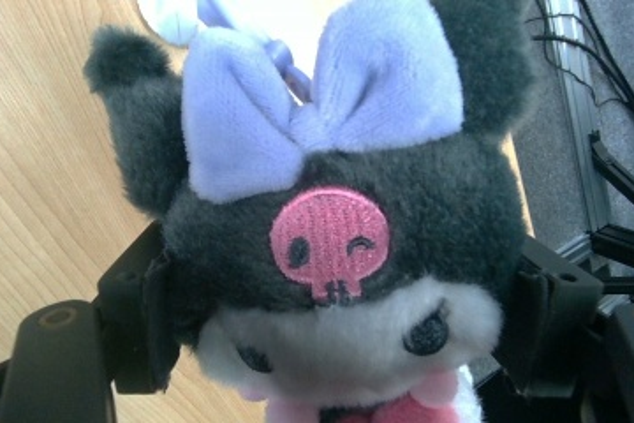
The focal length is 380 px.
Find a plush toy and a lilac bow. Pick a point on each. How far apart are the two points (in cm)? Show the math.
Plush toy: at (342, 238), depth ~ 6.3 cm
Lilac bow: at (319, 97), depth ~ 6.3 cm
Gap across the image ~ 2.4 cm
Depth gap = 6.3 - 6.3 = 0.0 cm
Distance = sqrt(gap across the image**2 + depth gap**2) = sqrt(2.4**2 + 0.0**2) = 2.4 cm
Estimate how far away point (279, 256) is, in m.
0.066
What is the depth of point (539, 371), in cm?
7.1
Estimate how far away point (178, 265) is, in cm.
7.4
